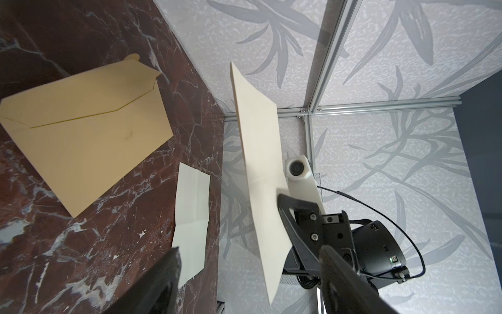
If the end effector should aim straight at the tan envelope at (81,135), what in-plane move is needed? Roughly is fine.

left: 20 cm / up: 2 cm

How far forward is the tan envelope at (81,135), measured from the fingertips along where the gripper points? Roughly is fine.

13 cm

